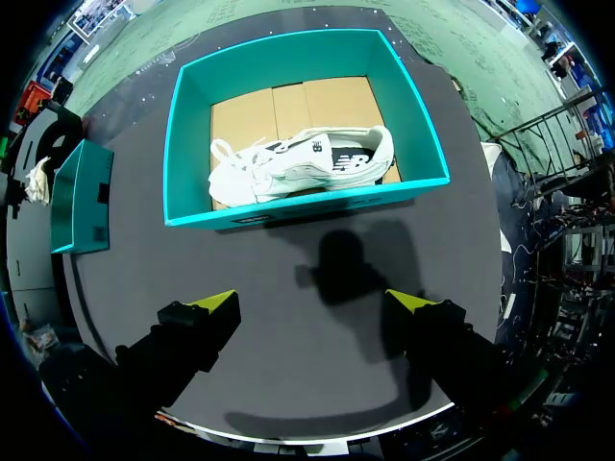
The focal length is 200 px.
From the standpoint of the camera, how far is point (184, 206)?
25.7cm

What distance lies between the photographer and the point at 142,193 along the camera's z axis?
1.200 ft

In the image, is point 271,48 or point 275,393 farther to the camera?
point 275,393

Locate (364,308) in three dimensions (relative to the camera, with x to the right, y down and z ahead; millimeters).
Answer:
(94, 157, 334)

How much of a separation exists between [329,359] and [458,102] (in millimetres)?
679

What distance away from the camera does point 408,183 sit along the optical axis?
208mm

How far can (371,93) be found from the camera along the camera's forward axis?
0.358 m

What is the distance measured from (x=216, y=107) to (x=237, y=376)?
0.598 metres

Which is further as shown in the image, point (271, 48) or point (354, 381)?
point (354, 381)

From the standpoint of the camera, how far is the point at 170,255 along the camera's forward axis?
352 mm

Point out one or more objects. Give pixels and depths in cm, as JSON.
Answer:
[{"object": "white shoe", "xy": [302, 162], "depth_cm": 23.3}]

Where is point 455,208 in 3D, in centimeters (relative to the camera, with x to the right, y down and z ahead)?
(29.1, -2.5, 34.2)

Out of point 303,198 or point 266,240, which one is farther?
point 266,240

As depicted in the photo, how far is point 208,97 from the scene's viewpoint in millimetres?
338

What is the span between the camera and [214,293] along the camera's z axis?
1.124 ft

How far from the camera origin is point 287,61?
0.978 feet

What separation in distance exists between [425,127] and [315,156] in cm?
15.6

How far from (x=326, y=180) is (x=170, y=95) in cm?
53.0
